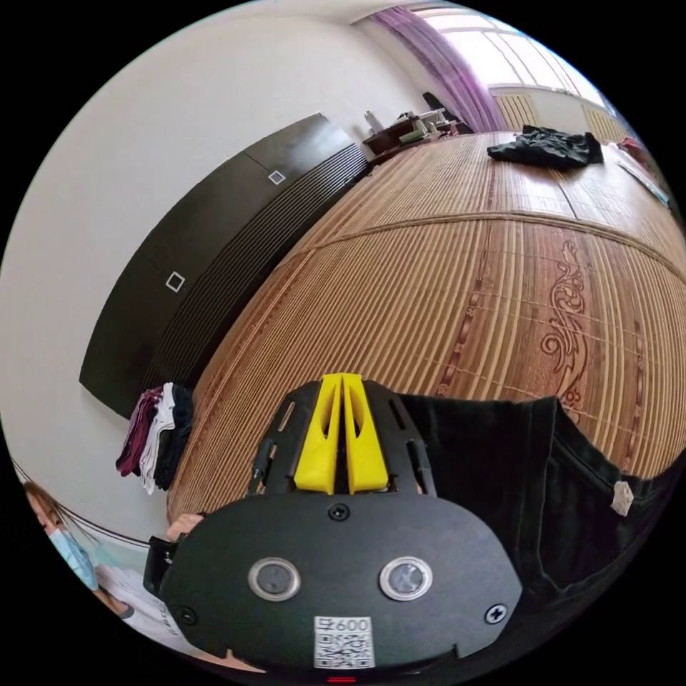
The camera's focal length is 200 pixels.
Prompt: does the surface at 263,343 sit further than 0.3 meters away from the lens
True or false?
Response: True

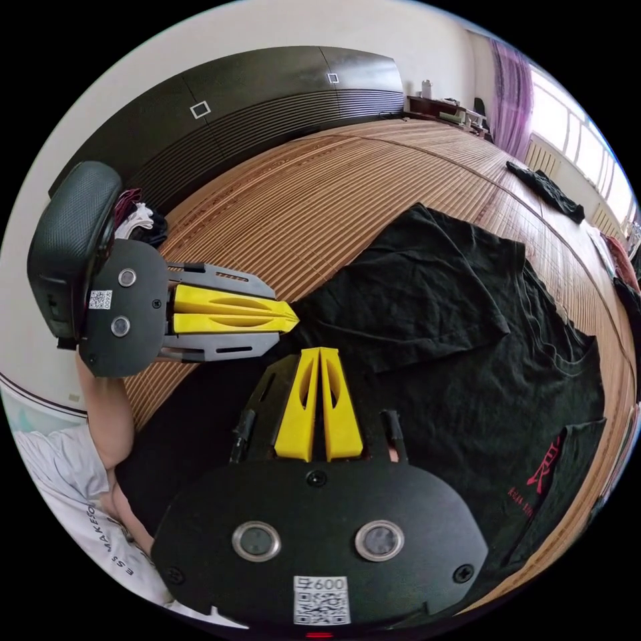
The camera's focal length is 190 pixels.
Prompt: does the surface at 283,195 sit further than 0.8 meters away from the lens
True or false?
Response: False

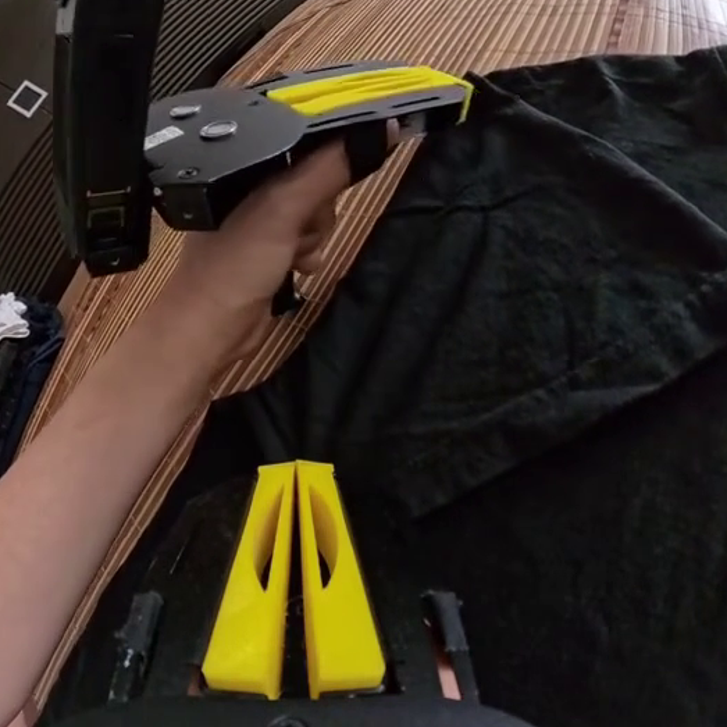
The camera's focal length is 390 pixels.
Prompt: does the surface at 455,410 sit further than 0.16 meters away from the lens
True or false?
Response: True

